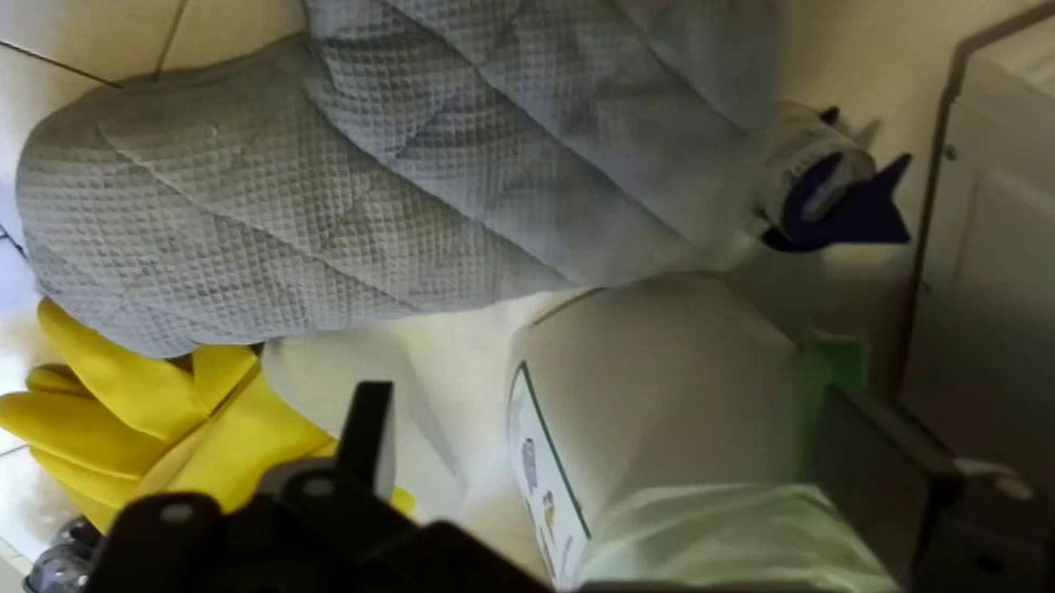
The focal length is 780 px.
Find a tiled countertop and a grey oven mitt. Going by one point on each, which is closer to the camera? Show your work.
Tiled countertop: at (56, 15), depth ~ 27.5 cm
Grey oven mitt: at (365, 186), depth ~ 31.8 cm
Comparison: 27.5 < 31.8
Closer: tiled countertop
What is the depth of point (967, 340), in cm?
47.3
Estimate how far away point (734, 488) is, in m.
0.288
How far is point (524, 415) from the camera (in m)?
0.419
